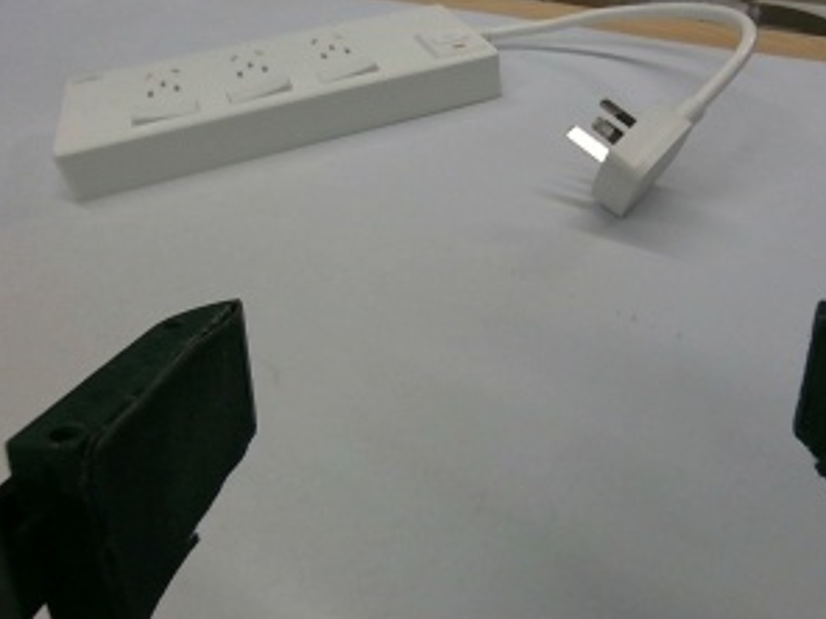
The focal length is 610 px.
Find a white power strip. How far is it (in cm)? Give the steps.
Position in the image: (171, 118)
Edge pixels: (55, 145), (480, 39)
Apparent size = √((480 − 55)² + (145 − 39)²) = 438 px
Actual size ≈ 20.7 cm
Distance from the camera = focal length × actual size ÷ apparent size = 610 × 20.7 ÷ 438 = 28.8 cm
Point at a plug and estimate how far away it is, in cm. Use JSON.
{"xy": [648, 138], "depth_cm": 21.8}
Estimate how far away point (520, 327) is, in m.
0.202
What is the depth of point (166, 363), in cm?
7.1
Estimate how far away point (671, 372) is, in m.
0.185
